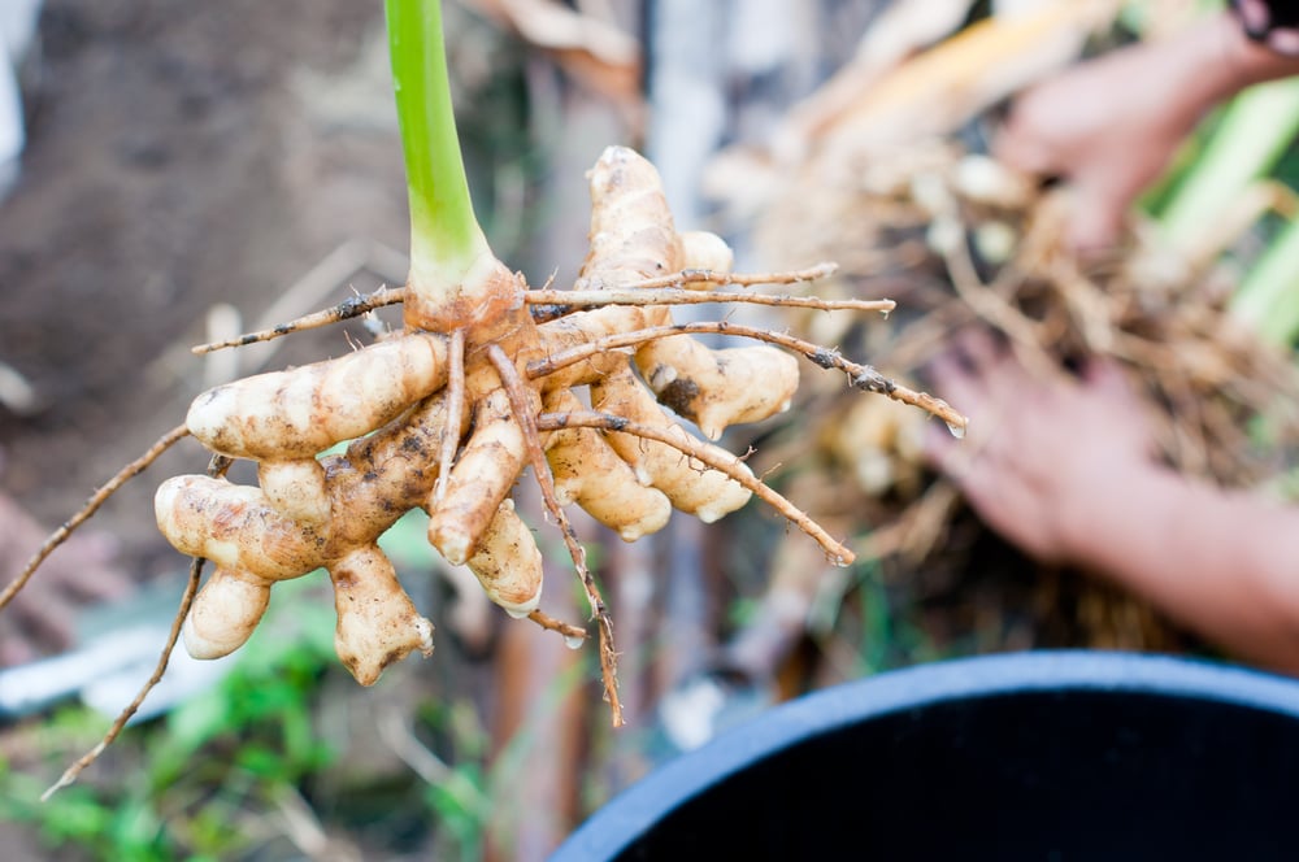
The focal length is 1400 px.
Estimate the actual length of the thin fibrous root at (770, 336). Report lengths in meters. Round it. 0.09 meters end to end.
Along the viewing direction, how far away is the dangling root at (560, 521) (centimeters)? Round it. 30 centimeters, roughly.
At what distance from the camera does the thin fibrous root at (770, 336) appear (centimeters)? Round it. It's about 31 centimeters away.
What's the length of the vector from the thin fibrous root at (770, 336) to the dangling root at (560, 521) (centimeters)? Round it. Somewhere around 6 centimeters.
